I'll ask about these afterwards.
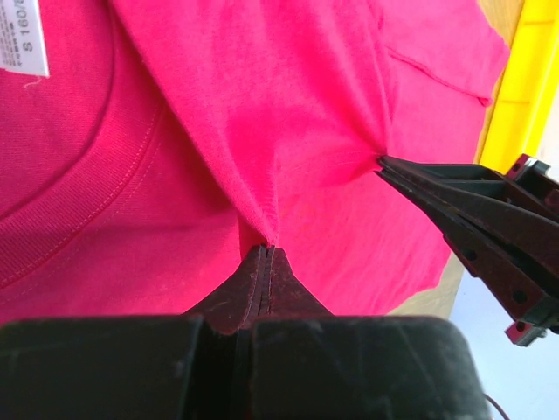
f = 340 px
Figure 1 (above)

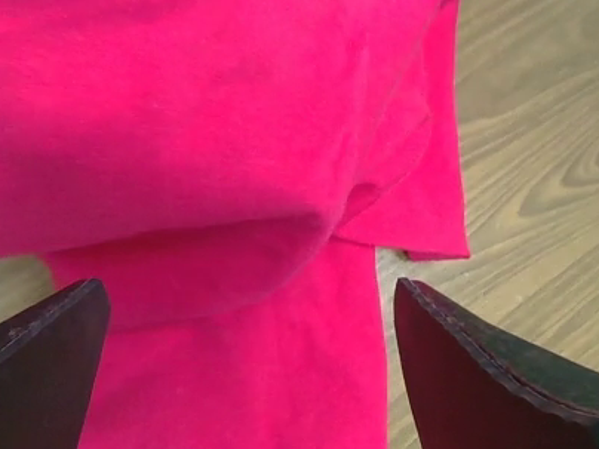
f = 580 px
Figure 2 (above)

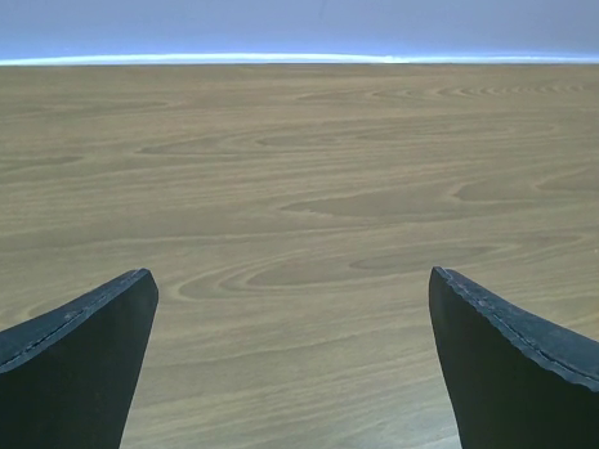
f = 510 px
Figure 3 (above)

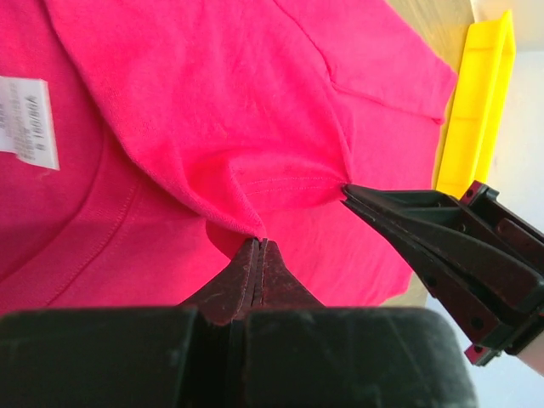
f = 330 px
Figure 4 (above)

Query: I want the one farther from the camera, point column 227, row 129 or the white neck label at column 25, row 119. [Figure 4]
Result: point column 227, row 129
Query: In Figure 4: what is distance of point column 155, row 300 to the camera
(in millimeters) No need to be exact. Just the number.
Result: 179
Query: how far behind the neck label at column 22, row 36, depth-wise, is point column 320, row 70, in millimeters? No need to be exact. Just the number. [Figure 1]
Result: 111
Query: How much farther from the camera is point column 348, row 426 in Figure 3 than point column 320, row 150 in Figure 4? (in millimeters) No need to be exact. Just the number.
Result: 137
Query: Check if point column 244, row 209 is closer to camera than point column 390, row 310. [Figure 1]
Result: Yes
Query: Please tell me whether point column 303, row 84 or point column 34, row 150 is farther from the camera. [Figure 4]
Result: point column 303, row 84
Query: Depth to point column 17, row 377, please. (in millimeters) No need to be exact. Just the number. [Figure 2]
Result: 98
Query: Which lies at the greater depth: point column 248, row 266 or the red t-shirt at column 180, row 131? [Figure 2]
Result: point column 248, row 266
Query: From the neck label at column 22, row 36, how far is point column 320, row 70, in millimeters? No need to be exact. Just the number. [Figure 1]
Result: 142
